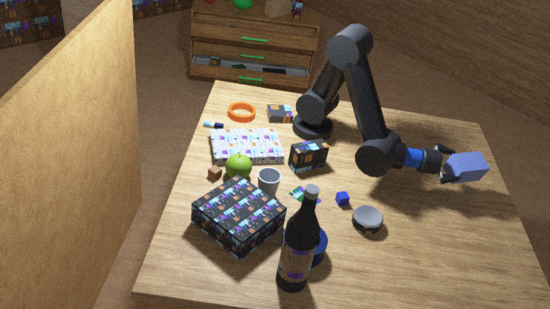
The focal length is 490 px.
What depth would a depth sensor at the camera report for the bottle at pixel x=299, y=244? approximately 1.05 m
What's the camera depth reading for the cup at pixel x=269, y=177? approximately 1.39 m
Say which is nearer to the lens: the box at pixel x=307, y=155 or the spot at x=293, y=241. the spot at x=293, y=241
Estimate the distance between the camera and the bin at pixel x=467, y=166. approximately 1.42 m
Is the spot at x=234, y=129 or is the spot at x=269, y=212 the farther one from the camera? the spot at x=234, y=129
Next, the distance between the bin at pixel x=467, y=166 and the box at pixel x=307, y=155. approximately 0.47 m
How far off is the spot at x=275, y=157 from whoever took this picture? approximately 1.51 m
